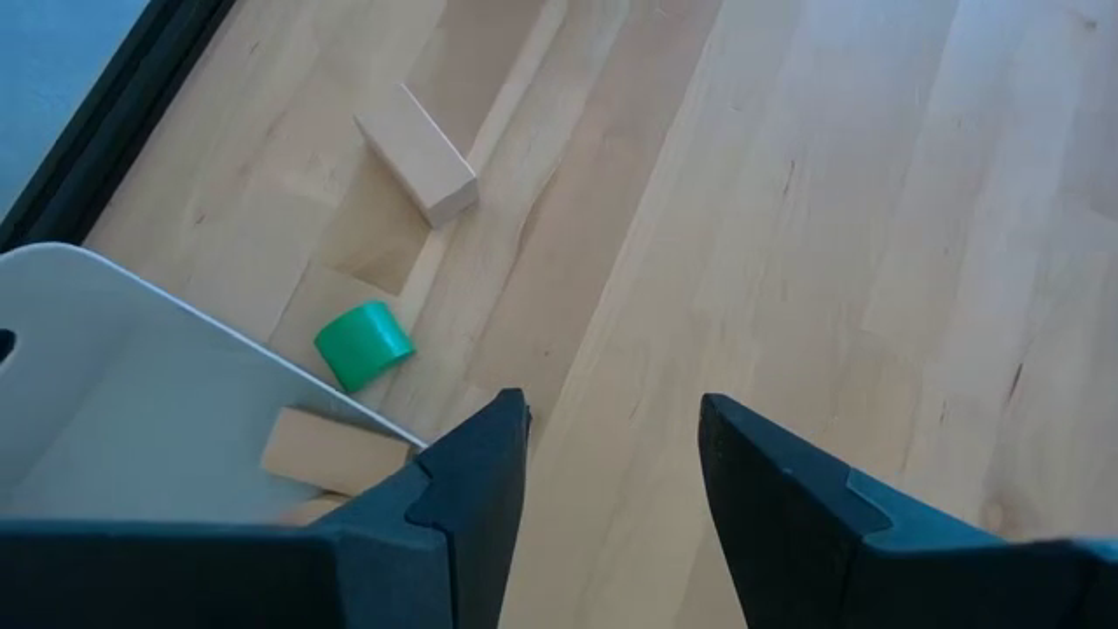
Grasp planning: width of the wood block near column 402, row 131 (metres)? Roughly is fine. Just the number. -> 0.03
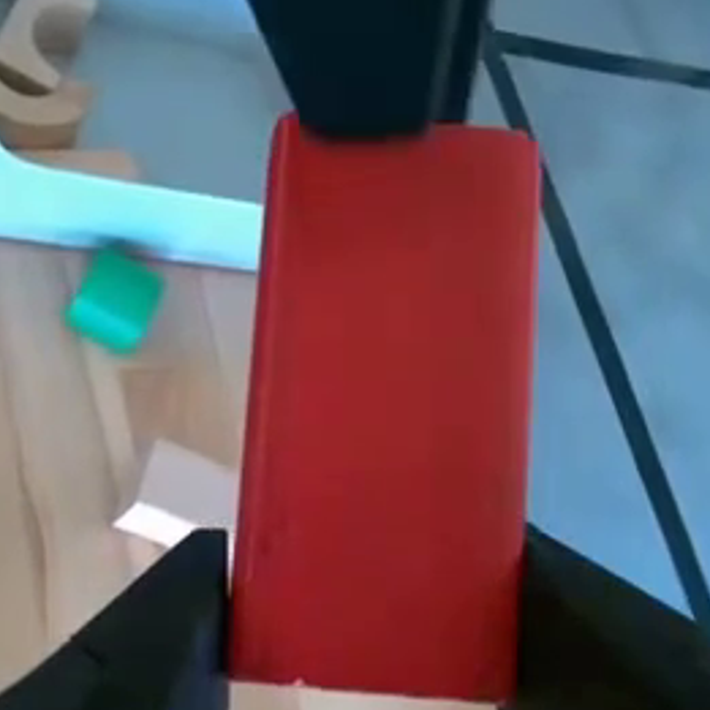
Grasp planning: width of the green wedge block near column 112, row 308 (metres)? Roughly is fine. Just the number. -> 0.03
